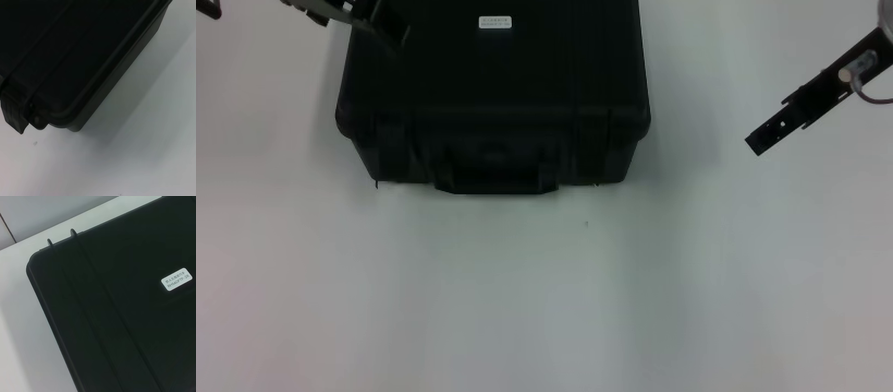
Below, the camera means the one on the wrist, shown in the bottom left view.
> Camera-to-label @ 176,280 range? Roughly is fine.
32 cm
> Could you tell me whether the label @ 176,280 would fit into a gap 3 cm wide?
Yes
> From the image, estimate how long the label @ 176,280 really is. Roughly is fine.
3 cm
